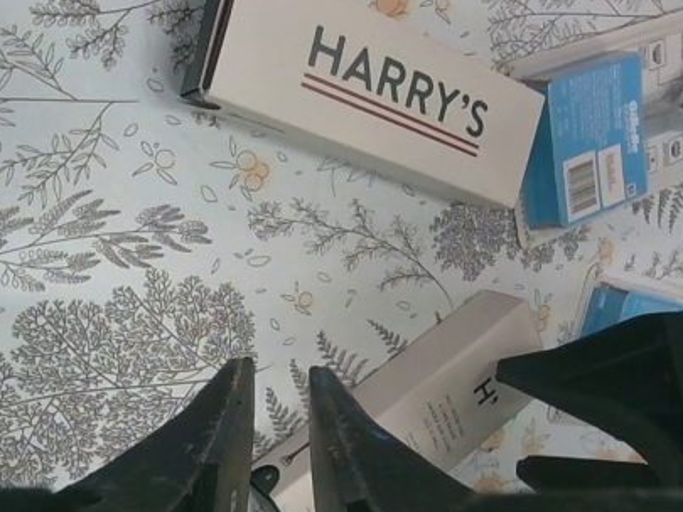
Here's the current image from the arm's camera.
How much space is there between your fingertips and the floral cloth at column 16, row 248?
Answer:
153 mm.
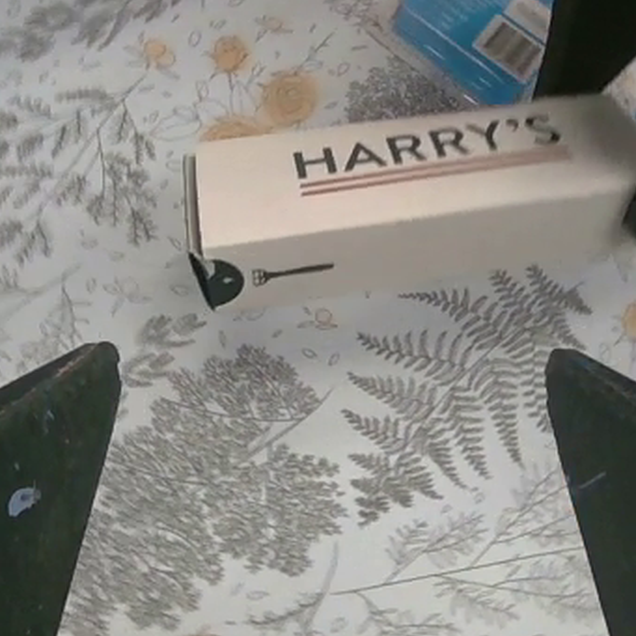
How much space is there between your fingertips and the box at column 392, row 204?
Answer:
101 mm.
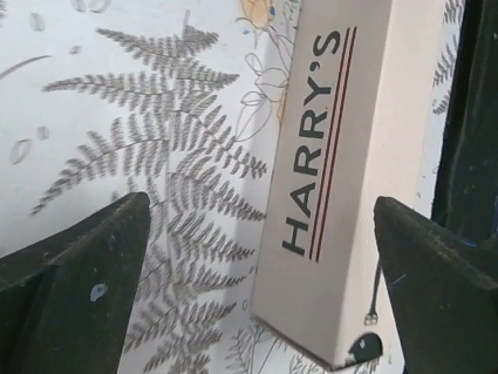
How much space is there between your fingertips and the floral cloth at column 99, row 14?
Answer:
90 mm.
